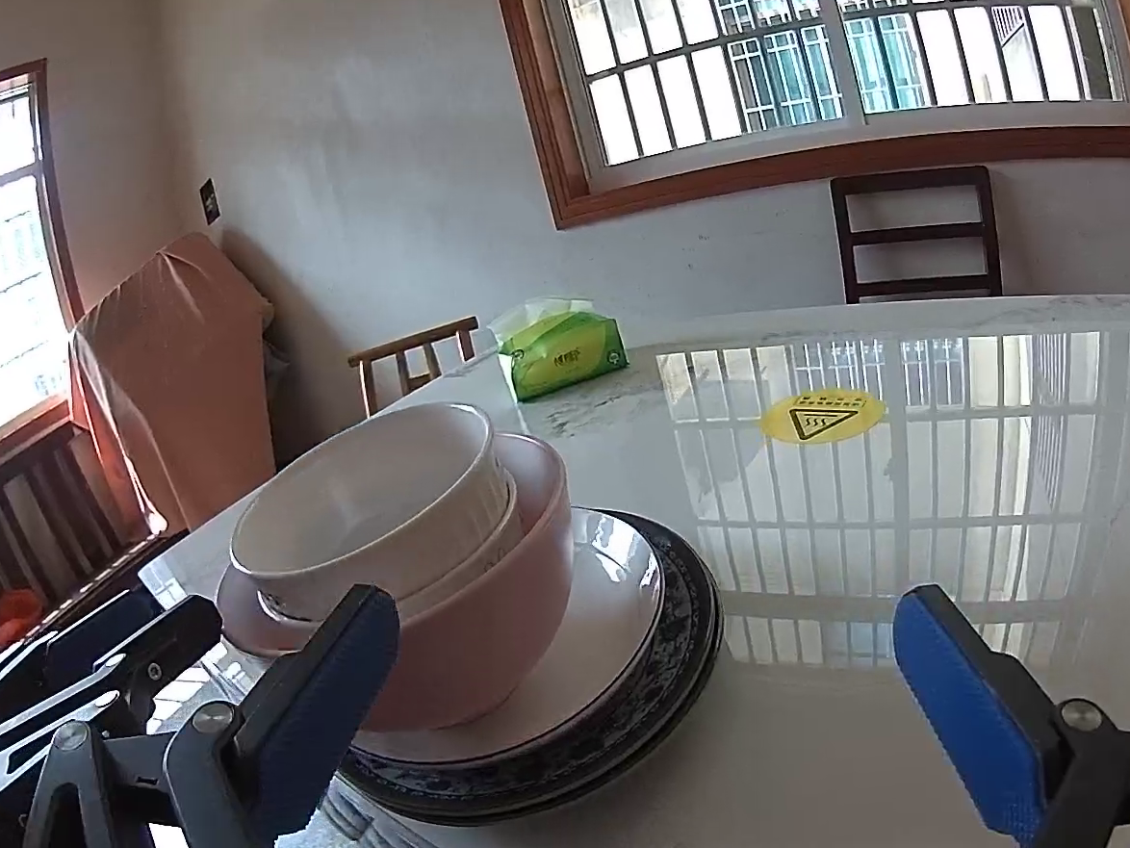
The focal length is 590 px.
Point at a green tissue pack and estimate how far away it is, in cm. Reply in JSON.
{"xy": [553, 344], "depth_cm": 64.1}
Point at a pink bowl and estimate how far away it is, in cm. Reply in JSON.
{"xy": [463, 656], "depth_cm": 15.9}
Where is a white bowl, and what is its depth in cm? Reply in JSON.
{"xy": [404, 496], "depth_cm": 22.7}
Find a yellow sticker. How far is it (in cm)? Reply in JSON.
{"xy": [821, 413], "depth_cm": 44.5}
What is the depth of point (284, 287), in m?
2.04
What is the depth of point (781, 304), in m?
1.31
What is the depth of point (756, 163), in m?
1.19
